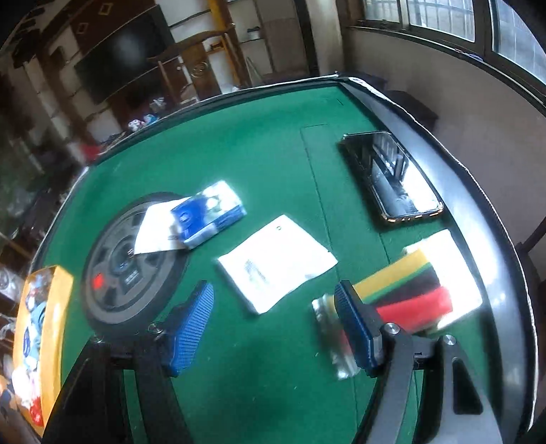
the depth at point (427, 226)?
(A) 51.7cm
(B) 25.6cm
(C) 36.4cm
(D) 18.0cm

D

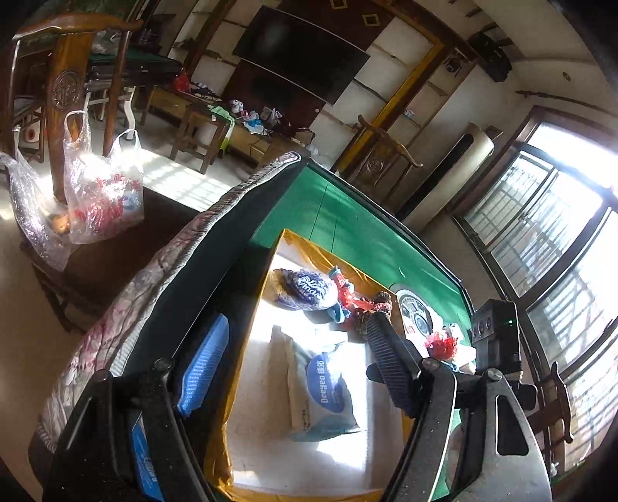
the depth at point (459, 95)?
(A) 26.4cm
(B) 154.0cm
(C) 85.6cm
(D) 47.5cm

B

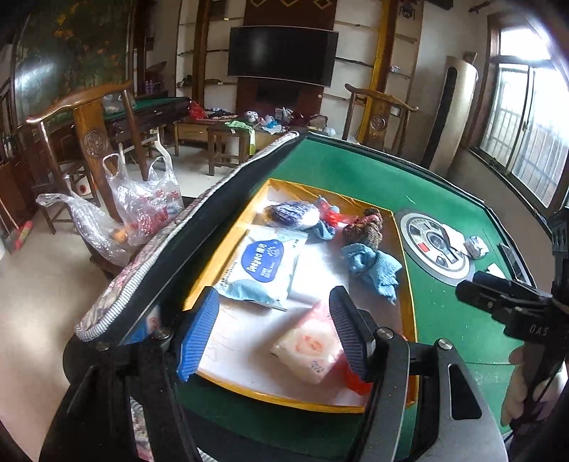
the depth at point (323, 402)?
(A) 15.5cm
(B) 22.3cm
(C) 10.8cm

A

